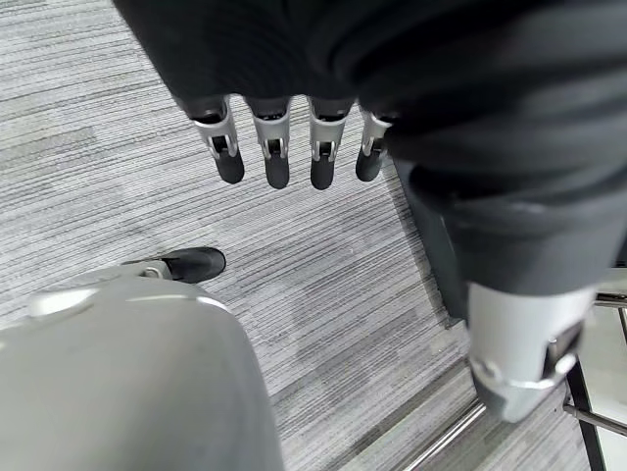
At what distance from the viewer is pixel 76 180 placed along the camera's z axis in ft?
1.765

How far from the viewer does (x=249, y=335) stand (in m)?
0.644

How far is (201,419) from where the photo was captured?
0.125m

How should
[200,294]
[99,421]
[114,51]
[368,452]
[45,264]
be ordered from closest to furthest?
1. [99,421]
2. [200,294]
3. [45,264]
4. [114,51]
5. [368,452]

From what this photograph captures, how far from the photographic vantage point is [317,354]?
702 mm

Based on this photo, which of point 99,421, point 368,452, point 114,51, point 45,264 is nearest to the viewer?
point 99,421

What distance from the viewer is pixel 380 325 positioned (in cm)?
76.7

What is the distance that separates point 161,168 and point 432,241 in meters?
0.621

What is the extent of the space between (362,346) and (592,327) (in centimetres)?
67.6

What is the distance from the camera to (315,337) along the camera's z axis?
70.1 centimetres

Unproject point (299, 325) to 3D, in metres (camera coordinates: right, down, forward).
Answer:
(-0.051, 0.161, 0.687)

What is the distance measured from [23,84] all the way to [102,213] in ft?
0.797

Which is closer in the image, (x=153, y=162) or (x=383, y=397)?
(x=153, y=162)

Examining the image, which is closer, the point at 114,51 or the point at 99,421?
the point at 99,421

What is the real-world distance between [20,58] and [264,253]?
0.530 m

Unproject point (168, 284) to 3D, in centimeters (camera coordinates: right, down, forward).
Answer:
(-10.1, 2.0, 20.2)

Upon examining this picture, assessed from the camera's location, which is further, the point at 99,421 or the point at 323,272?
the point at 323,272

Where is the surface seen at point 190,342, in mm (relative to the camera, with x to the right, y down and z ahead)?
(-67, 45, 156)

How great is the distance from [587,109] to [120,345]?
0.596ft

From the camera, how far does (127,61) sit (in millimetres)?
570

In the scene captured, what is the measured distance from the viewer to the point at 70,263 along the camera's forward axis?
20.96 inches

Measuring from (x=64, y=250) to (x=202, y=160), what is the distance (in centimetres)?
28.7

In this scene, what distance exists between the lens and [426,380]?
2.680 feet
